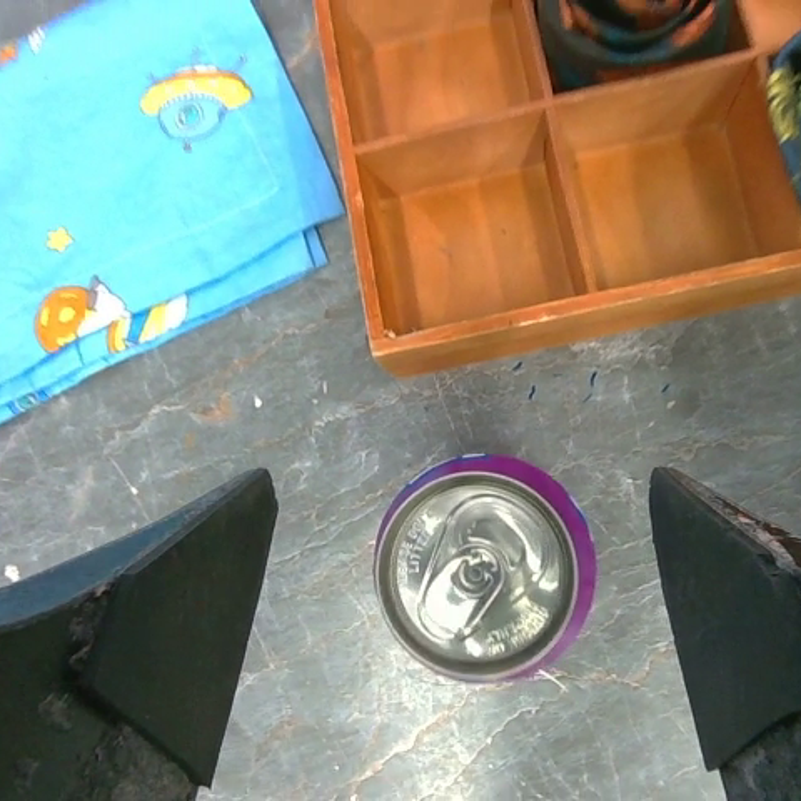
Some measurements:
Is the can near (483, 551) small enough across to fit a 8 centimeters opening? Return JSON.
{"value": true}
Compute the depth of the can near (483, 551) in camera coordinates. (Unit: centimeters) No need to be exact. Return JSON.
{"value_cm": 17}
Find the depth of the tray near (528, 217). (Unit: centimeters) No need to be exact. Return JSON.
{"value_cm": 30}
